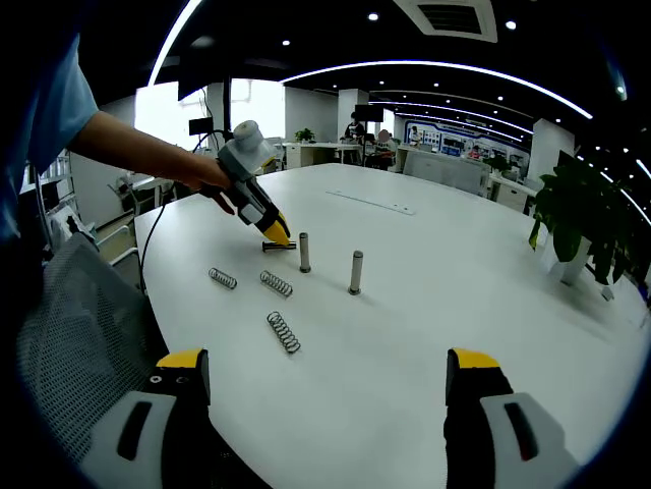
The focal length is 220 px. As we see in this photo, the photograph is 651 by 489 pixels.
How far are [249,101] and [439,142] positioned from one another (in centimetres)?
529.6

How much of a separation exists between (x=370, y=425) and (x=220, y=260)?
32.0 centimetres

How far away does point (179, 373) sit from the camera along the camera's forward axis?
0.07 meters

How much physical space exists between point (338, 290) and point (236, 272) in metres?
0.15

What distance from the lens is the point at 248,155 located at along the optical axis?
26.0 centimetres

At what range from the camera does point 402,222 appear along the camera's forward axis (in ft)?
1.58

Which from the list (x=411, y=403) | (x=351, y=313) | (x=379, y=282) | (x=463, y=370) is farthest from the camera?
(x=379, y=282)

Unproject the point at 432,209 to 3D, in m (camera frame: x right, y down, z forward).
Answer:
(0.312, -0.131, 0.586)

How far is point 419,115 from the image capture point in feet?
17.02

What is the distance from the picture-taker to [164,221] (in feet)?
1.58

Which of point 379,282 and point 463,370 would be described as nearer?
point 463,370

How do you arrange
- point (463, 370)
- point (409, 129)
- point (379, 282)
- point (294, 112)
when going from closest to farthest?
point (463, 370) < point (379, 282) < point (294, 112) < point (409, 129)

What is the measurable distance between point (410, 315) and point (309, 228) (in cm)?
27.2

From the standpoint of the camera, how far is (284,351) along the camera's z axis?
193 mm

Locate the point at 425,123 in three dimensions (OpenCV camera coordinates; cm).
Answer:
(295.0, -394.3, 523.3)

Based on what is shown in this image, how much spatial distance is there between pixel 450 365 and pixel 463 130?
7242mm

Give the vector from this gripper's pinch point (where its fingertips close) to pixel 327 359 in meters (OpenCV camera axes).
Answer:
(-0.006, 0.040, 0.063)

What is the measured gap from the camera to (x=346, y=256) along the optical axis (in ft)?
1.15

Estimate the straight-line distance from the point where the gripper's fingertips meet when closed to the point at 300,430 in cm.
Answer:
8.1

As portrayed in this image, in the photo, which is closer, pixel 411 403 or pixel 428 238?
pixel 411 403

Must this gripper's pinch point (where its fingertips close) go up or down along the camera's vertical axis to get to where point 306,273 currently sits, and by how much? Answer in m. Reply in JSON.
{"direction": "up", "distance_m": 0.032}

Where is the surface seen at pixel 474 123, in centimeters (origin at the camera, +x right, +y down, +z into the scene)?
(435.0, -386.1, 446.4)

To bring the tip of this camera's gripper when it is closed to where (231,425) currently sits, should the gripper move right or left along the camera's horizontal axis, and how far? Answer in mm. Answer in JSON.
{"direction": "left", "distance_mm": 84}

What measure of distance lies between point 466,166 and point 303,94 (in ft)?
18.18

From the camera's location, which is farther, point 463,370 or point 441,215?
point 441,215

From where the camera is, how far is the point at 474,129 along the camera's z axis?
457.9cm

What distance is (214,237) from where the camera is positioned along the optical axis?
39.8cm
